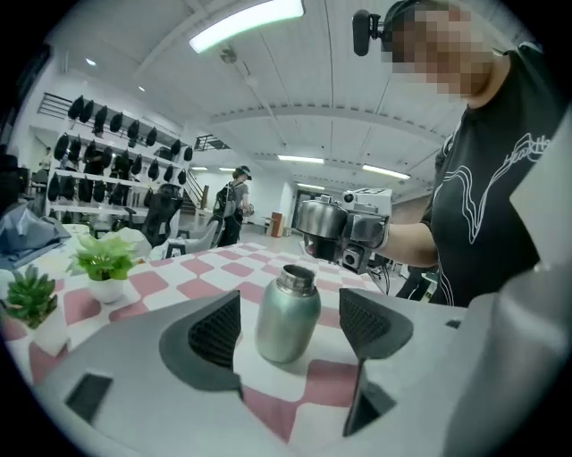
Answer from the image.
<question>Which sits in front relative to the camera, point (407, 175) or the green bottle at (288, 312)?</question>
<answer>The green bottle at (288, 312)</answer>
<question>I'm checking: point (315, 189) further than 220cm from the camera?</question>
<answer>Yes</answer>
